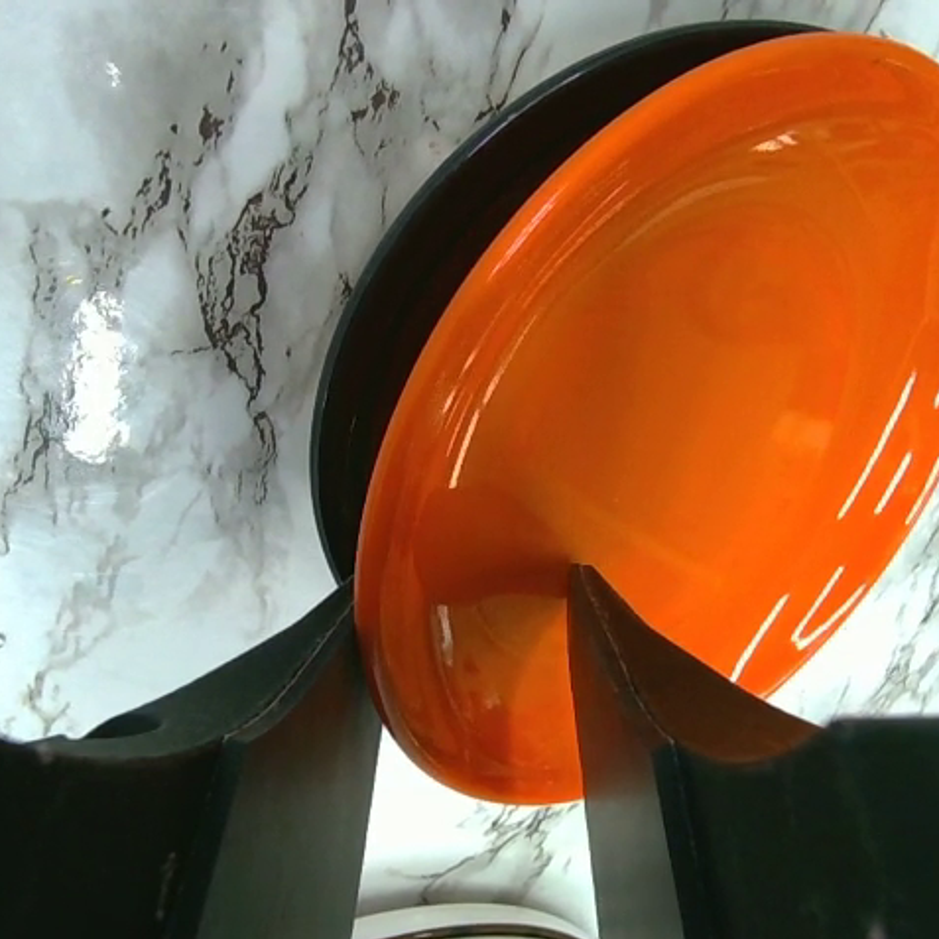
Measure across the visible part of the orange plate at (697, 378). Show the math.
True size ≈ 14.4 cm
Edges: (438, 779), (920, 56)
Apparent size = √((920 - 438)² + (779 - 56)²) = 869 px
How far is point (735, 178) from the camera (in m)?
0.121
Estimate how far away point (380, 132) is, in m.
0.133
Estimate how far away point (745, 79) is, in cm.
10.4
